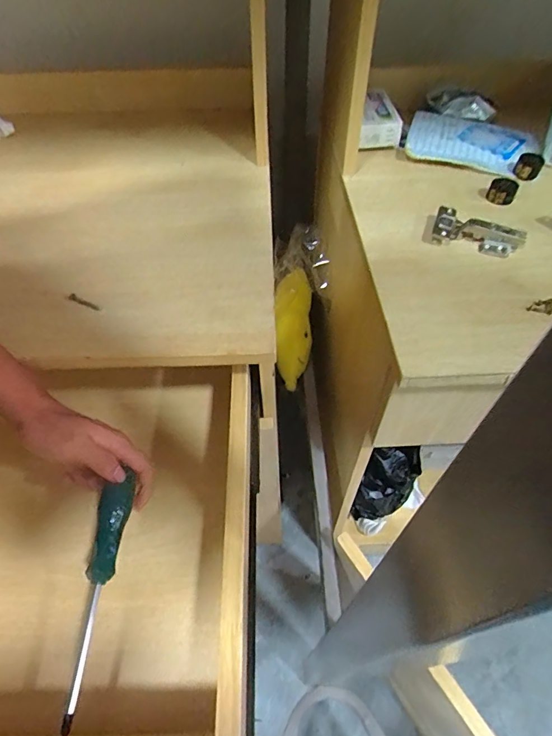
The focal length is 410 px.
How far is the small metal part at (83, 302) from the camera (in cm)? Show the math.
Edge pixels: (68, 295), (100, 309)
Physical size ≈ 3.6 cm
Size in pixels = √((100 − 68)² + (309 − 295)²) = 35 px
Depth = focal length × physical size ÷ size in pixels = 410 × 3.6 ÷ 35 = 42.2 cm
